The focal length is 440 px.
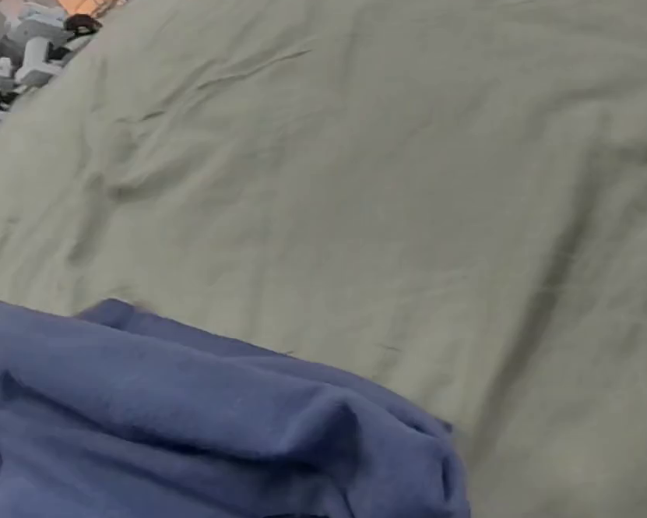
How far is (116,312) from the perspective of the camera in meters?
0.178

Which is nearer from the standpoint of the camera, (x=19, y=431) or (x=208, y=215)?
(x=19, y=431)

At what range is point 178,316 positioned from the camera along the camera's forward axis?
0.566 feet

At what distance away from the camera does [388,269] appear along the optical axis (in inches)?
5.77

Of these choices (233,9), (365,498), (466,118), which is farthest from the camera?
(233,9)

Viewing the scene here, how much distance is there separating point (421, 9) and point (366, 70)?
2.90 inches

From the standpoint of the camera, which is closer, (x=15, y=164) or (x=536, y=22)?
(x=536, y=22)

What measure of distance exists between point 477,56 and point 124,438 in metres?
0.226

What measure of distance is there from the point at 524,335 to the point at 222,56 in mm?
306

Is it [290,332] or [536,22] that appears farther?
[536,22]

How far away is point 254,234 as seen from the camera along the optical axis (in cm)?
18.3

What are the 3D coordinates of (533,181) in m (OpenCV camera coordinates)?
(0.073, -0.029, 0.145)

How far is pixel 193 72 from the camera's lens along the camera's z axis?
32.9 centimetres

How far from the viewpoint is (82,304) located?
0.687 ft

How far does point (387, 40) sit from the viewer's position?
0.241 metres

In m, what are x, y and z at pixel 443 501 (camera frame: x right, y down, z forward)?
(0.029, 0.055, 0.090)

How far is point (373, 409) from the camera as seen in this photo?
0.106 metres

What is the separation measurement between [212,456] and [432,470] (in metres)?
0.064

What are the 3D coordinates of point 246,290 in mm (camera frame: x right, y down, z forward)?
(-29, 12, 166)

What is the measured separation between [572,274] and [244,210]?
13.5 centimetres

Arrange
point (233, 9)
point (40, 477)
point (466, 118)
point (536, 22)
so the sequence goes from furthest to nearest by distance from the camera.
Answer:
point (233, 9) > point (536, 22) > point (466, 118) > point (40, 477)

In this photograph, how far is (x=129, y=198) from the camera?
24.7 cm

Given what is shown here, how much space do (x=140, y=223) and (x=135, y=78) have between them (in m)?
0.251
